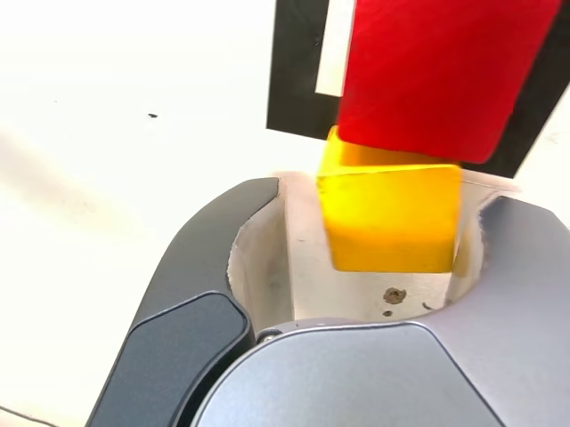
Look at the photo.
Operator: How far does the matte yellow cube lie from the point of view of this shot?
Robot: Roughly 11 centimetres.
